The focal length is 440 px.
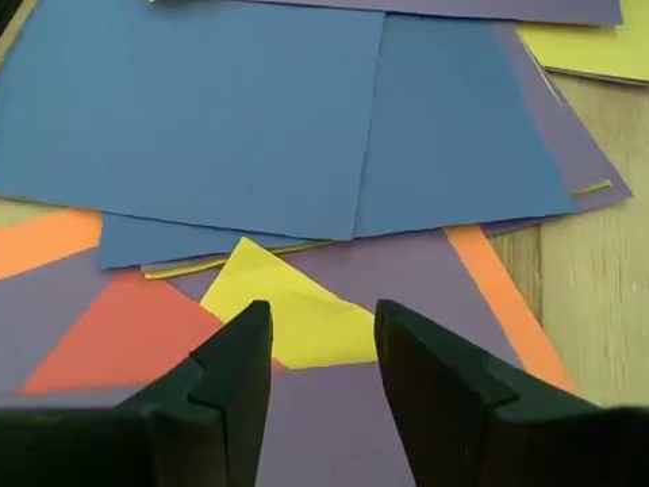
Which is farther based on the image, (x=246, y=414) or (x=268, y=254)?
(x=268, y=254)

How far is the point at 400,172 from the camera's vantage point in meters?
0.234

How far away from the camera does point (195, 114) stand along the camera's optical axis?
9.72 inches

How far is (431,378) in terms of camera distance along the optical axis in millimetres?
76

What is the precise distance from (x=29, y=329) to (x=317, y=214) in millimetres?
150

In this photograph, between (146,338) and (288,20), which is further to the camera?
(288,20)

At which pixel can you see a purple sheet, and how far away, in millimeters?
[318,420], 182 millimeters

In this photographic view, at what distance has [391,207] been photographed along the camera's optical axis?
0.225 m

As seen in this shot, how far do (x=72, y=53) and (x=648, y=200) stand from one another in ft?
1.110

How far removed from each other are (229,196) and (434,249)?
107 mm

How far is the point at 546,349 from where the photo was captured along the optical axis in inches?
7.82

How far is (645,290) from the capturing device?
0.693ft

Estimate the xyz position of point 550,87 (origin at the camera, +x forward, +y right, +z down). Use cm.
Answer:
(26.0, 12.8, -8.9)

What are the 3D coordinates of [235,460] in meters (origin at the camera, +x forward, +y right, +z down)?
(0.064, -0.013, 0.033)

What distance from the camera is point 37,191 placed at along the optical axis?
22.3 cm

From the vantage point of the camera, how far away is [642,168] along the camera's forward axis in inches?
9.40

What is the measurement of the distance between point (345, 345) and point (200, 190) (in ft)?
0.357

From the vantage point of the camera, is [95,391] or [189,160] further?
[189,160]
